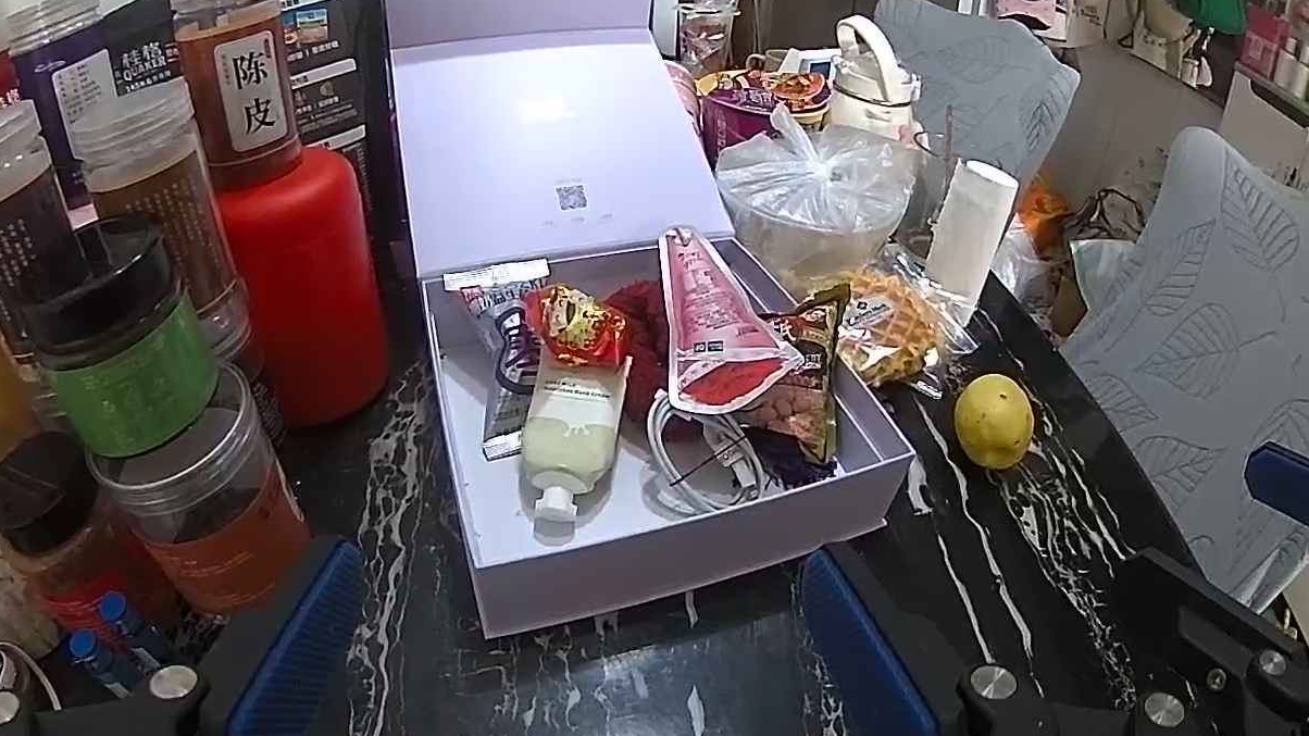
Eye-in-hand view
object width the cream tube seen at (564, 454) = 0.049 m
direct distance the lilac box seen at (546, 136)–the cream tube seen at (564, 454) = 0.251 m
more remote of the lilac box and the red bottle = the lilac box
